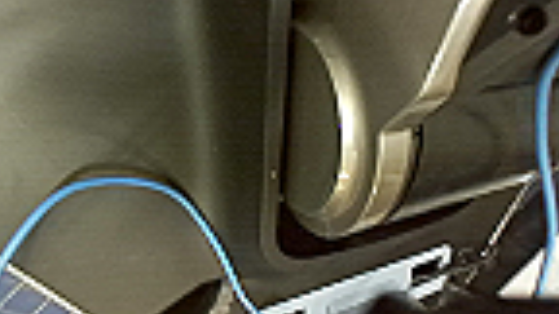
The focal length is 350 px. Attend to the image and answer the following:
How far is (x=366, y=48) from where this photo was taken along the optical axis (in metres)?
0.14

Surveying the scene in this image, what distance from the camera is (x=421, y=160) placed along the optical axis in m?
0.15

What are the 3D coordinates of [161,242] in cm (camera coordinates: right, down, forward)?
(-7.2, 5.2, 20.9)

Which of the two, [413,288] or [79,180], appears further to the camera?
[413,288]

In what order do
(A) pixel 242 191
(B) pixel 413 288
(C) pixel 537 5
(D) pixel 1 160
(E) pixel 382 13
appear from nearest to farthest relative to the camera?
(C) pixel 537 5 → (E) pixel 382 13 → (D) pixel 1 160 → (A) pixel 242 191 → (B) pixel 413 288

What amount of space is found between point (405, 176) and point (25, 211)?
0.605ft

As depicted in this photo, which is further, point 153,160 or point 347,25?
point 153,160

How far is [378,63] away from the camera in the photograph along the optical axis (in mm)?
135

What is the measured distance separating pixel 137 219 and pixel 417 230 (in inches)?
8.23

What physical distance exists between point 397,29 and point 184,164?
0.433 ft

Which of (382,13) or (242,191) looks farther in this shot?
(242,191)

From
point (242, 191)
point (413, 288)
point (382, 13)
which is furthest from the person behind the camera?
point (413, 288)

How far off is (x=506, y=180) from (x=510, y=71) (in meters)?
0.09

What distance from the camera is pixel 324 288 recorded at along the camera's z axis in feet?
0.94

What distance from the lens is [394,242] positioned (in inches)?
10.70

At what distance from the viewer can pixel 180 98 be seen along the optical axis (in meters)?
0.19

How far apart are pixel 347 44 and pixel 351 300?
0.24m

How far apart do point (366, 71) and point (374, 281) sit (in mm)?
231

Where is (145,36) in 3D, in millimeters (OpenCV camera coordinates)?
(-66, -60, 171)

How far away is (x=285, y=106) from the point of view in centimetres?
18.5

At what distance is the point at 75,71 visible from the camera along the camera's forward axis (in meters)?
0.16

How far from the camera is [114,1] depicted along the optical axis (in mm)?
161

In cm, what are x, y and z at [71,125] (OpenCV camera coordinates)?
(-10.3, -1.5, 16.8)
